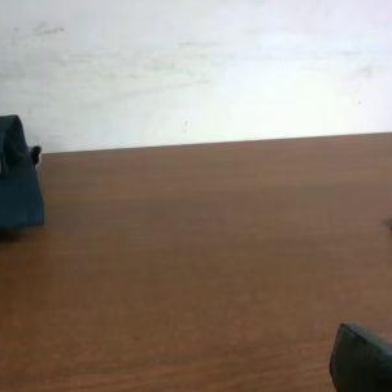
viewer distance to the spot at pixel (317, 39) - 61 centimeters
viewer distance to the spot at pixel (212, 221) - 46 centimeters
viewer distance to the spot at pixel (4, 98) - 55 centimeters
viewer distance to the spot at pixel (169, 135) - 63 centimeters
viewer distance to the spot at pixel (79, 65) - 55 centimeters
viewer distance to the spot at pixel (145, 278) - 37 centimeters
